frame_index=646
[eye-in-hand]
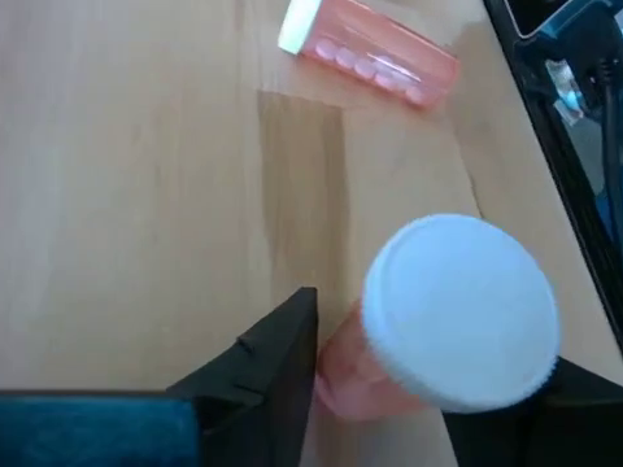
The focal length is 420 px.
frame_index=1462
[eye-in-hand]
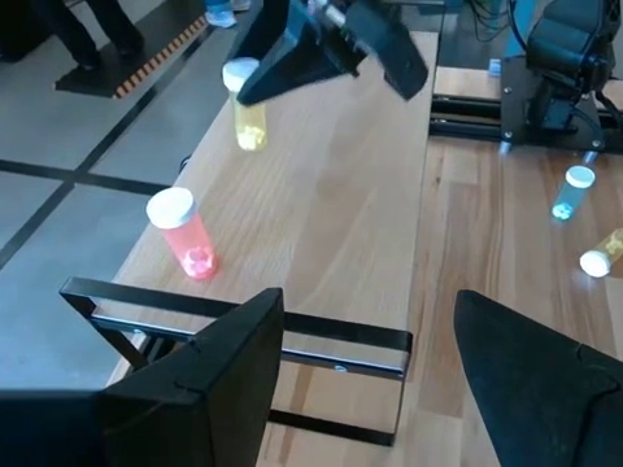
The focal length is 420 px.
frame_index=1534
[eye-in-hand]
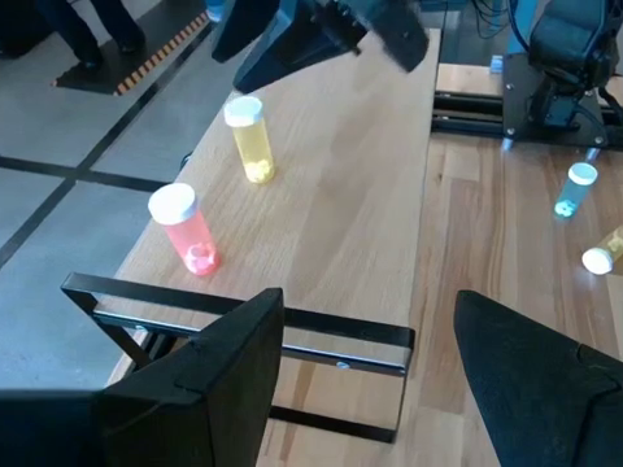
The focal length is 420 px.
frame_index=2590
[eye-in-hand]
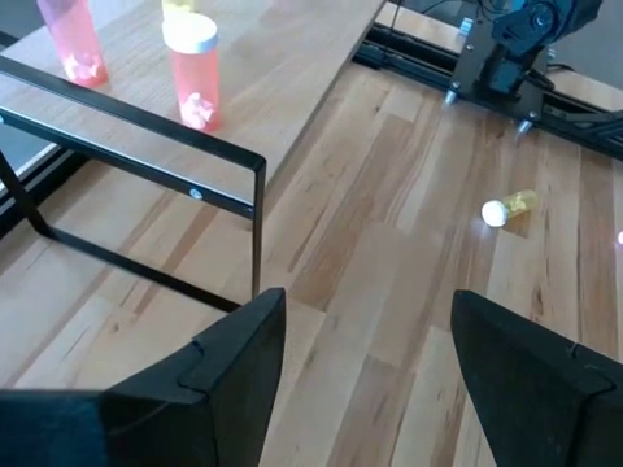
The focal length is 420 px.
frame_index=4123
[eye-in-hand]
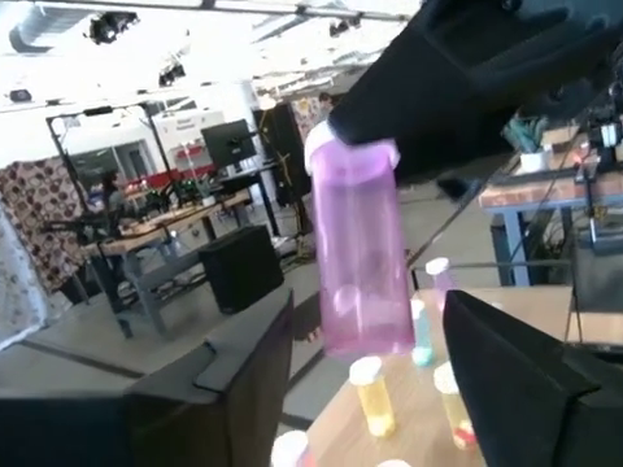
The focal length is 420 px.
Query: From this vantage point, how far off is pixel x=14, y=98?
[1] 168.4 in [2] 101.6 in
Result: 1
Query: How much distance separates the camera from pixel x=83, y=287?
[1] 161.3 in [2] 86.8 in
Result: 1
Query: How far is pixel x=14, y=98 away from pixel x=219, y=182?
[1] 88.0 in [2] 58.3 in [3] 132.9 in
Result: 1
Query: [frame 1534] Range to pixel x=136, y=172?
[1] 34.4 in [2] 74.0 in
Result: 2
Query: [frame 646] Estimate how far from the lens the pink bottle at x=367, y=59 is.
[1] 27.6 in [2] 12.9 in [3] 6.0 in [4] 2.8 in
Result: 3
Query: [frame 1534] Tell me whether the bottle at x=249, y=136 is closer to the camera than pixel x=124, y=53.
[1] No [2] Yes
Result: 2
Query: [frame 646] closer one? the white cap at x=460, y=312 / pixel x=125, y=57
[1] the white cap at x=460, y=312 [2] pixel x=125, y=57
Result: 1
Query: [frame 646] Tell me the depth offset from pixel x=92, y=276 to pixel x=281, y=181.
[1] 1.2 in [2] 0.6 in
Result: 1
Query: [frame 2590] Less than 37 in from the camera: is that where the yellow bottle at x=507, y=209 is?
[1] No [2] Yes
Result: 2
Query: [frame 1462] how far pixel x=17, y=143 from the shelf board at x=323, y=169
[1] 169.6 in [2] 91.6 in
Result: 2
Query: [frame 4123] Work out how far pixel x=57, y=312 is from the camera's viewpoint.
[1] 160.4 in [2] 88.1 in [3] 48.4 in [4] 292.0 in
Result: 1
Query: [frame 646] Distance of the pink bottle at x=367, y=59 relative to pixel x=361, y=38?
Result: 0.3 in
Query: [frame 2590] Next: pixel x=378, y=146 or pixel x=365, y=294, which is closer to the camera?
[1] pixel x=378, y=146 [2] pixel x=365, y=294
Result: 2
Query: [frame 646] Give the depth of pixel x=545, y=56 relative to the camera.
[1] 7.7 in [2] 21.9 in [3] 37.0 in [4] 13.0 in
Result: 1
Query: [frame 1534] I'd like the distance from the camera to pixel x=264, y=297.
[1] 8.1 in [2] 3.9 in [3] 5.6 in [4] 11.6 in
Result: 2
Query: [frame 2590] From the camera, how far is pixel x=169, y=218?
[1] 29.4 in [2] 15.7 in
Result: 2
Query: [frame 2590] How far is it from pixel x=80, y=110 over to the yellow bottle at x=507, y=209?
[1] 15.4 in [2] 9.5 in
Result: 1
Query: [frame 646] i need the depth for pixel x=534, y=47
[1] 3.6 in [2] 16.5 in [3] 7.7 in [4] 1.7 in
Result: 3
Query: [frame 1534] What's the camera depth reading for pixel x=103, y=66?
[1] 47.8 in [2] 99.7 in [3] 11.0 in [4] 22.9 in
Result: 2
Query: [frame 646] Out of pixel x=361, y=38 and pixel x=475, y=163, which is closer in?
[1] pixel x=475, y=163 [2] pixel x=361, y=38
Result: 2
